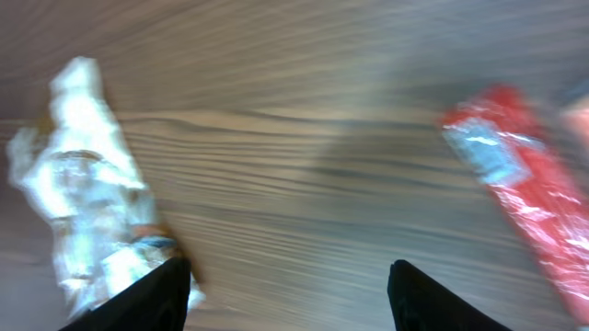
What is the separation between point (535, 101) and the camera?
14.1cm

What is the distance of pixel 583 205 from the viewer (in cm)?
14.0

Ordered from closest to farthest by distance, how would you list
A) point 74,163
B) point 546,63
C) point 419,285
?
1. point 419,285
2. point 546,63
3. point 74,163

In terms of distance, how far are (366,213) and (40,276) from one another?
40.4 cm

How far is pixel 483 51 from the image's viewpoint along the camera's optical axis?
0.144 m

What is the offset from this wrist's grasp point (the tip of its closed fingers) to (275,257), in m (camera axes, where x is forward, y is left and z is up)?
(0.122, 0.012, -0.033)

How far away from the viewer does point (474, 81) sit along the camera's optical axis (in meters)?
0.148

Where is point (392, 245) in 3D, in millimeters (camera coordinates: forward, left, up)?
(182, -61, -49)

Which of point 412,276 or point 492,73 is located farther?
point 492,73

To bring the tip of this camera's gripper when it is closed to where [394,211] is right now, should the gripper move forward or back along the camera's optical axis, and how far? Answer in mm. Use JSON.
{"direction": "forward", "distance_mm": 82}

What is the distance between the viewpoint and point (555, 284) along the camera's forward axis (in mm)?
153

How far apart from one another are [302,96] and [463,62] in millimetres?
88

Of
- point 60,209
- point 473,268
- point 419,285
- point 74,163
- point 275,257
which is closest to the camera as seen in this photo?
point 419,285

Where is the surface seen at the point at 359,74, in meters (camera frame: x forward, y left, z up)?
(0.169, -0.038, 0.051)

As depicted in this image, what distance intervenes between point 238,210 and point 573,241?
191mm

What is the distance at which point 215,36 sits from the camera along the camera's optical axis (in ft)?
0.651

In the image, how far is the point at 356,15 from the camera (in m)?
0.163

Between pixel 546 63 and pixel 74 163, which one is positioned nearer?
pixel 546 63

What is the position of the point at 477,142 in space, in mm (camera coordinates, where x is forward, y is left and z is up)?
(151, -95, 11)

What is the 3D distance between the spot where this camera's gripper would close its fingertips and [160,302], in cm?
3.8

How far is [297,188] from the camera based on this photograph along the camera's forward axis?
0.651 feet

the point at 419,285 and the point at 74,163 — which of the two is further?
the point at 74,163

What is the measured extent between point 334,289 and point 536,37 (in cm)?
17.9

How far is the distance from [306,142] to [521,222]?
123 mm

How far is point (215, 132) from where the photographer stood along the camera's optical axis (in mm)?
215

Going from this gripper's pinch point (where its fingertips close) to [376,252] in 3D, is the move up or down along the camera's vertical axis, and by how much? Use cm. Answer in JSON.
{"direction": "down", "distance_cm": 2.0}

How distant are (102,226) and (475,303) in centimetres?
27.6
